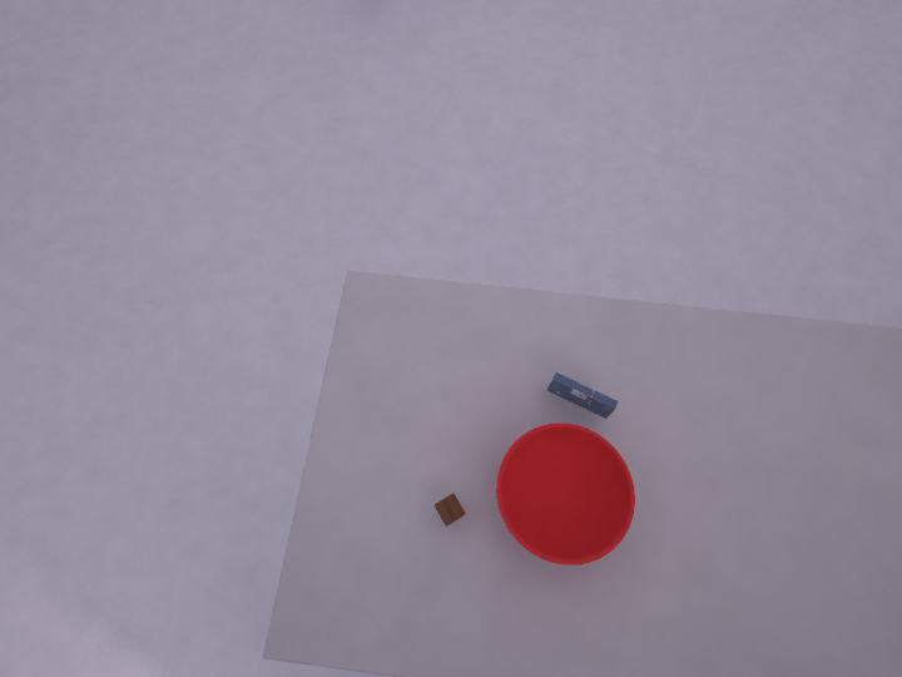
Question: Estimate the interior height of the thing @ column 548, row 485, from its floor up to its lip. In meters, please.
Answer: 0.053

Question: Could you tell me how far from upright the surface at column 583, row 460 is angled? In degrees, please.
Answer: 55

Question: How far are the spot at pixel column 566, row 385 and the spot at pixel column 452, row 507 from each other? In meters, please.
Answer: 0.210

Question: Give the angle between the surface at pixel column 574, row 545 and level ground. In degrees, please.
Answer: 41

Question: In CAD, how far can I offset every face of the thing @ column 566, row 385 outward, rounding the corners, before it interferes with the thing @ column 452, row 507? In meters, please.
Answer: 0.190

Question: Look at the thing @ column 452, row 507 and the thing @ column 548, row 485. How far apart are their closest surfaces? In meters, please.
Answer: 0.043

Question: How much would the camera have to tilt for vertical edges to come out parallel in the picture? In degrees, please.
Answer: 67

